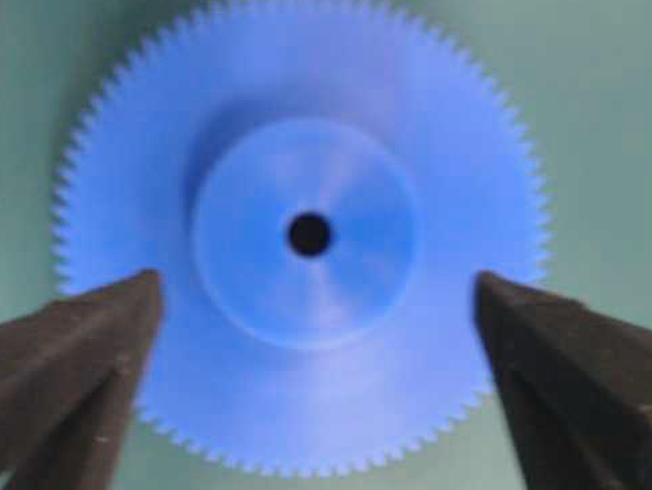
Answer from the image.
What depth does the camera see the surface at (437, 164) at, in meters? Answer in a sentence.
The distance between the camera and the surface at (437, 164) comes out to 0.214 m.
depth from camera for the surface at (115, 4)
Report lengths in meters. Answer in a sentence.
From the viewpoint of this photo, the surface at (115, 4) is 0.226 m away.
In the actual world, the surface at (437, 164) is how far from the surface at (547, 245), in meters? Answer in a sentence.
Measured in 3D, the distance from the surface at (437, 164) to the surface at (547, 245) is 0.043 m.
